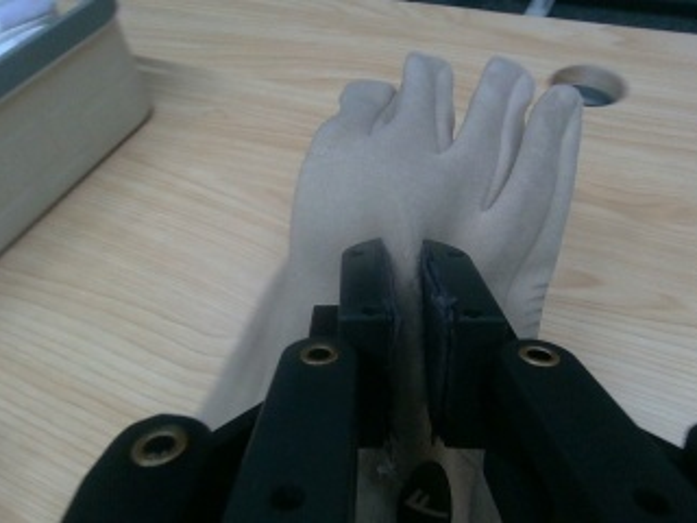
closer to camera (the beige fabric glove near (406, 164) vs the spot at (637, 225)): the beige fabric glove near (406, 164)
depth at the spot at (573, 140): 6.2 inches
farther-by the spot at (190, 144) vs the spot at (66, 262): 2.1 inches
camera depth of the spot at (1, 369): 9.3 inches
the spot at (621, 421) z distance from camera: 2.2 inches
distance from camera to the spot at (624, 44): 13.7 inches
the beige fabric glove near (406, 164) distance from the spot at (621, 421): 3.8 inches
the spot at (573, 140) to the spot at (1, 369) dist: 10.9 inches
